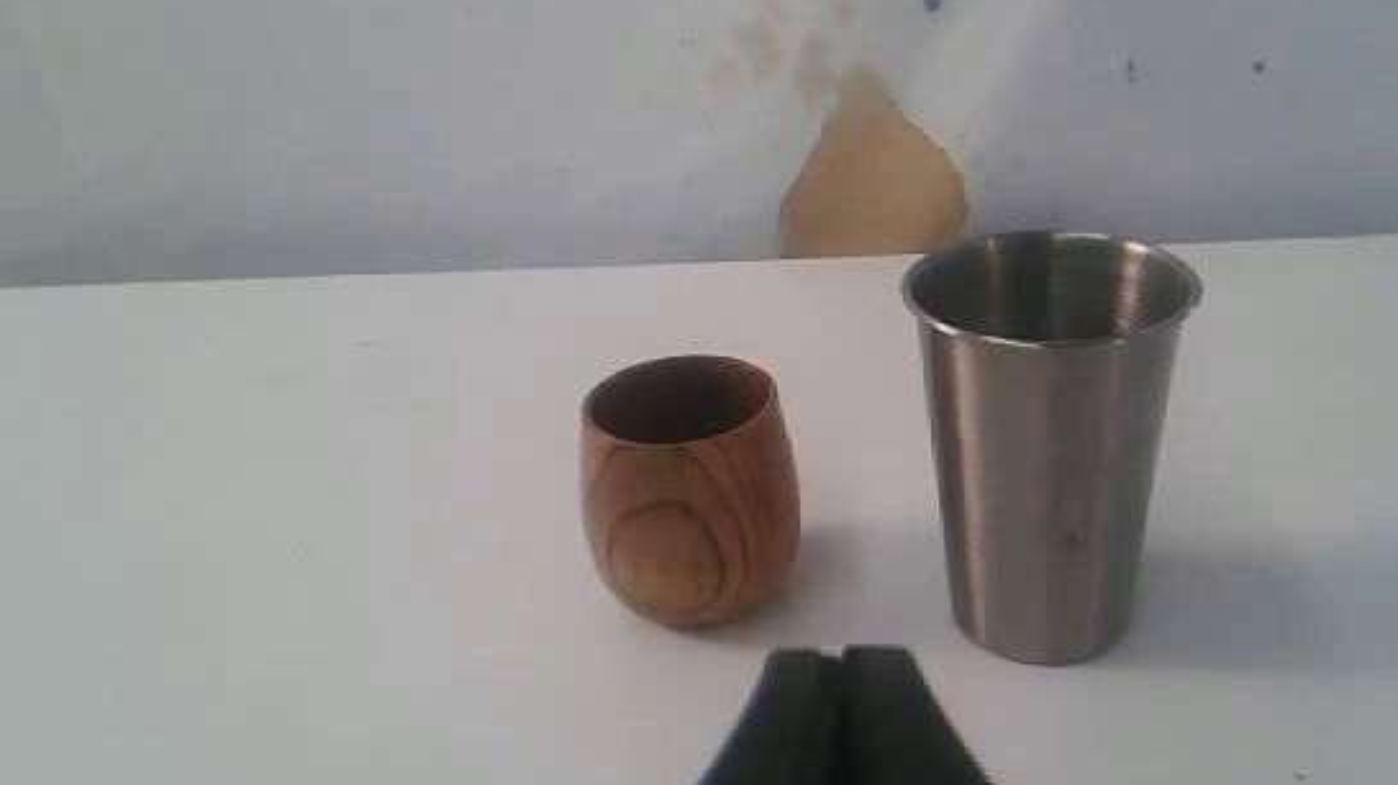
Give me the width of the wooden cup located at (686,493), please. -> 69 mm
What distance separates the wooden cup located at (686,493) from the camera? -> 382 mm
